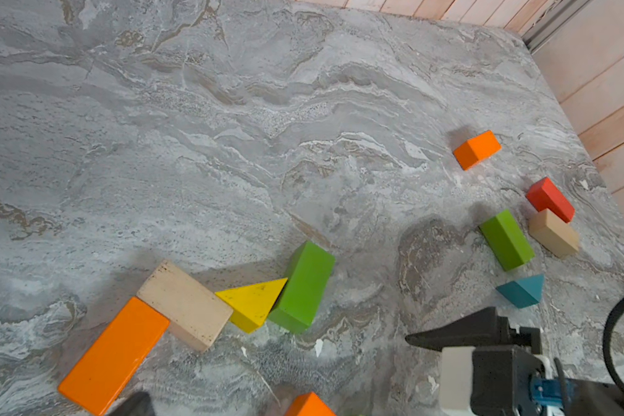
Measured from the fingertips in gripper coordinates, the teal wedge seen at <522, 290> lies 176 millimetres right, 229 millimetres down and 284 millimetres forward.
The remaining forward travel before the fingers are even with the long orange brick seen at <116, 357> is 111 millimetres.
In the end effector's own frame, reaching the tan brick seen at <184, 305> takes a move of 118 millimetres left, 115 millimetres down and 148 millimetres forward.
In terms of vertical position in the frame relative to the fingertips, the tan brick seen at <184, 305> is further up.
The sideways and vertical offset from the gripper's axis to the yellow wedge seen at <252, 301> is 79 millimetres left and 130 millimetres down.
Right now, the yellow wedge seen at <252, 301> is 225 millimetres from the gripper tips.
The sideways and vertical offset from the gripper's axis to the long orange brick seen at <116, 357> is 146 millimetres left and 119 millimetres down.
